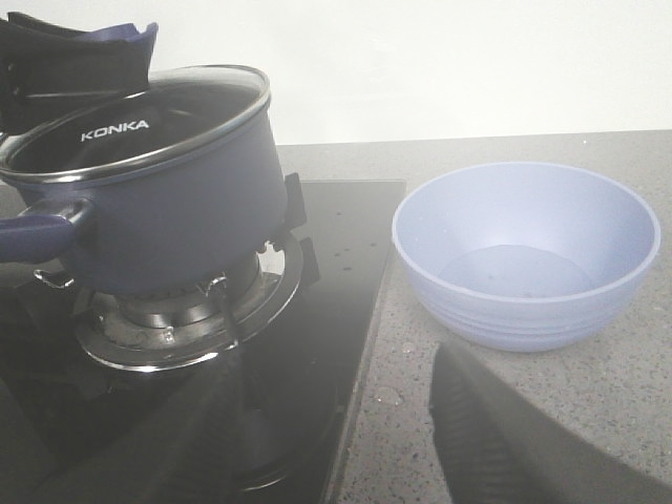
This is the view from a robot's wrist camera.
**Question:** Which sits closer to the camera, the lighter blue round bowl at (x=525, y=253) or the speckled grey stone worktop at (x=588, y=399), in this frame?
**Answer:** When the lighter blue round bowl at (x=525, y=253) and the speckled grey stone worktop at (x=588, y=399) are compared by distance to the camera, the closer is the speckled grey stone worktop.

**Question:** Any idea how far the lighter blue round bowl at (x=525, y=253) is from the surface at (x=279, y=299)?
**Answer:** From the lighter blue round bowl at (x=525, y=253) to the surface at (x=279, y=299) it is 18.3 cm.

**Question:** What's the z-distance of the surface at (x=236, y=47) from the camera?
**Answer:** The scene depth at the surface at (x=236, y=47) is 57.0 cm.

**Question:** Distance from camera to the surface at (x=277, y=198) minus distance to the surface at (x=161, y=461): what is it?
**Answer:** The camera's distance to the surface at (x=277, y=198) is greater than its distance to the surface at (x=161, y=461) by 28.2 cm.

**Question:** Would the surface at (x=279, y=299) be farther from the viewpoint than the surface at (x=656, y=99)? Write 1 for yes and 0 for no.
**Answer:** 0

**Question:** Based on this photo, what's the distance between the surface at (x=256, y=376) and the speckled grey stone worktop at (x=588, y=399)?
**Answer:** From the surface at (x=256, y=376) to the speckled grey stone worktop at (x=588, y=399) it is 19.4 cm.

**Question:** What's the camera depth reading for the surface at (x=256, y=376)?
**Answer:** Looking through the camera, the surface at (x=256, y=376) is about 32.8 cm away.

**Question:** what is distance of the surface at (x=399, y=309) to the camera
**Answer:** The camera is separated from the surface at (x=399, y=309) by 36.9 cm.

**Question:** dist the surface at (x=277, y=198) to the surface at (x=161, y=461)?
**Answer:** Straight-line distance, the surface at (x=277, y=198) to the surface at (x=161, y=461): 28.9 cm.

